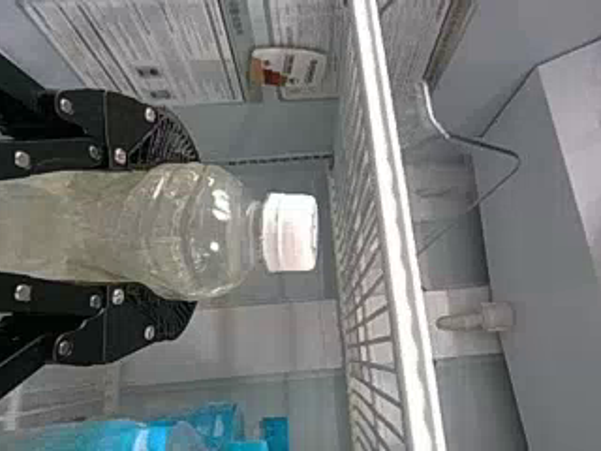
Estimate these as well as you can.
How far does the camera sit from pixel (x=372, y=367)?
From where the picture was taken, pixel (x=372, y=367) is about 0.296 meters away.
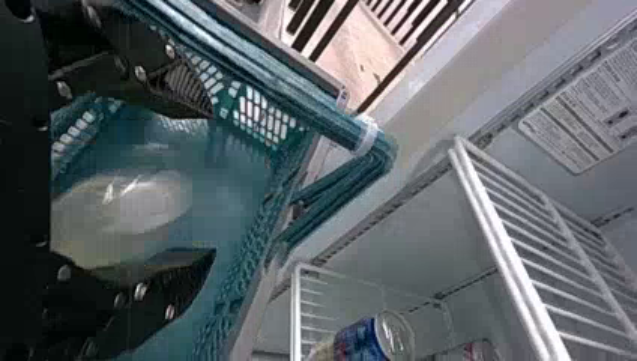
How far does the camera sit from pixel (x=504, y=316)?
From where the picture was taken, pixel (x=504, y=316) is about 0.533 meters away.
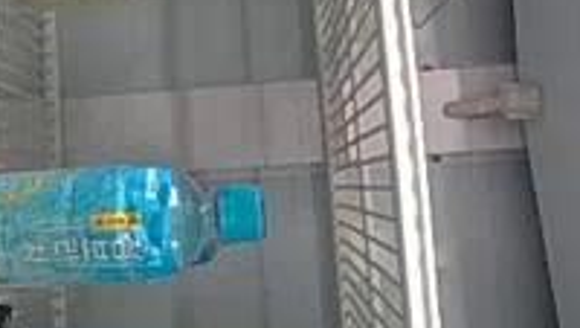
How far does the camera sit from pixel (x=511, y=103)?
From where the picture was taken, pixel (x=511, y=103) is about 0.591 meters away.
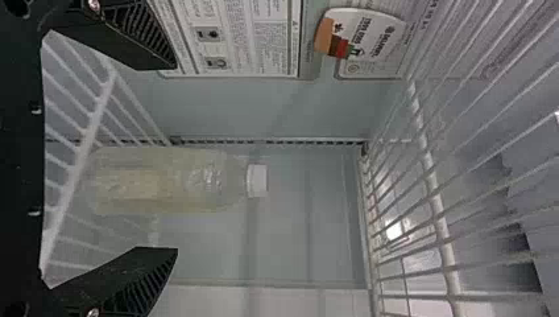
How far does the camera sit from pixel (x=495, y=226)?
From where the picture was taken, pixel (x=495, y=226) is about 0.147 meters away.
